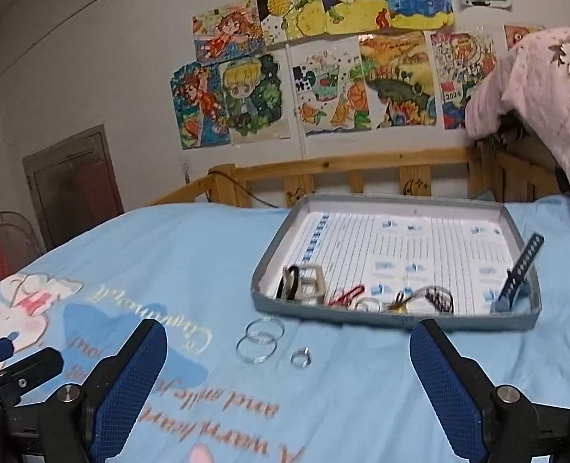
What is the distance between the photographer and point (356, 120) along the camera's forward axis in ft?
3.97

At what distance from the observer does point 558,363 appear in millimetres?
210

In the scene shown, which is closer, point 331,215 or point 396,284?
point 396,284

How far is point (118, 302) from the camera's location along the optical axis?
400mm

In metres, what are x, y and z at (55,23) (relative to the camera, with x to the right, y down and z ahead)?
(-1.375, -1.248, 1.380)

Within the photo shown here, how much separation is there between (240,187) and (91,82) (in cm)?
104.7

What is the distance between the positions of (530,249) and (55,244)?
255.2cm

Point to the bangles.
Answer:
[261,338]

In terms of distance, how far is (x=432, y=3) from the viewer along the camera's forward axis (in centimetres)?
95.5

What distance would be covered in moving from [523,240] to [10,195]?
2.79 metres

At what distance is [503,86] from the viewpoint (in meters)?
0.65

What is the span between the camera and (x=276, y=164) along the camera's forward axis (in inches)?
52.73

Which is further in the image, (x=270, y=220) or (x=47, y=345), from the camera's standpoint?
(x=270, y=220)

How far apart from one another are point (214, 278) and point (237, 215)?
15.5 centimetres

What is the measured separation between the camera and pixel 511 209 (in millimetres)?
490

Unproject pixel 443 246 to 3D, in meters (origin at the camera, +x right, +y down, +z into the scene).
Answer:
(0.230, 0.021, 0.452)

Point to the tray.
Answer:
(277, 263)

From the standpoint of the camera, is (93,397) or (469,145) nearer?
(93,397)

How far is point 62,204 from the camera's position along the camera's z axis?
1826mm

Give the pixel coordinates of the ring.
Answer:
[300,357]
